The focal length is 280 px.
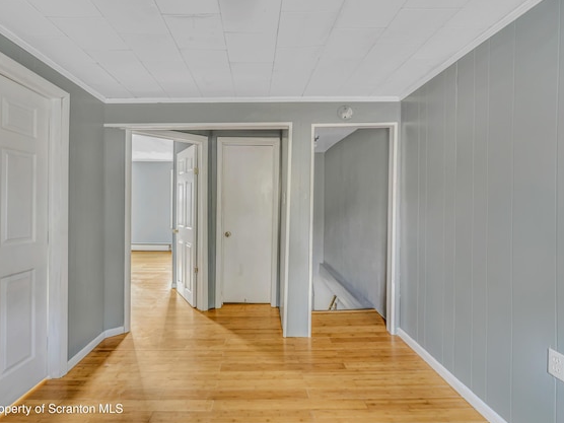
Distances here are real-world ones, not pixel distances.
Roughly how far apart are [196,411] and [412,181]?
2388 mm

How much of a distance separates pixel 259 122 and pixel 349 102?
2.86 feet

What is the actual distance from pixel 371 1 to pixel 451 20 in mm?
518

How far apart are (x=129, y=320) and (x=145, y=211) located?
17.4ft

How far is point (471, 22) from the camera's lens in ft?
5.17

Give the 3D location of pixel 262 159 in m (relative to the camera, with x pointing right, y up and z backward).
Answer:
(-0.25, 0.64, -3.44)

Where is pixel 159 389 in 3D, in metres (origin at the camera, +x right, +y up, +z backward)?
(-0.84, -1.22, -1.87)

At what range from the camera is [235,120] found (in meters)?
2.62

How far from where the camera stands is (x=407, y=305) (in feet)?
8.48

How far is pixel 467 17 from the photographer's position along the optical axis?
1532 mm

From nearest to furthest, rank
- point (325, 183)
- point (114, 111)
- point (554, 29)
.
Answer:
point (554, 29), point (114, 111), point (325, 183)

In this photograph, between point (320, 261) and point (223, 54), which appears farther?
point (320, 261)

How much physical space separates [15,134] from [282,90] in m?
1.93

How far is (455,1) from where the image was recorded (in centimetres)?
140

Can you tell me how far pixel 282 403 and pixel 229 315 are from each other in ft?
4.87

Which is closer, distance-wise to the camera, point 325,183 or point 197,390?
point 197,390

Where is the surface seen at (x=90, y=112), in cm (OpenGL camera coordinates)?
(-166, 86, -234)

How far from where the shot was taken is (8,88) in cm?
161

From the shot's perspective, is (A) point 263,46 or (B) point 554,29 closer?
(B) point 554,29

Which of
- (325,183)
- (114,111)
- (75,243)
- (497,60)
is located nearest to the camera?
(497,60)

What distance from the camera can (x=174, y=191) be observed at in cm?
402

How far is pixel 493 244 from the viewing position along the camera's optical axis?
1638 mm

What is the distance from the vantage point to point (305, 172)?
268 cm
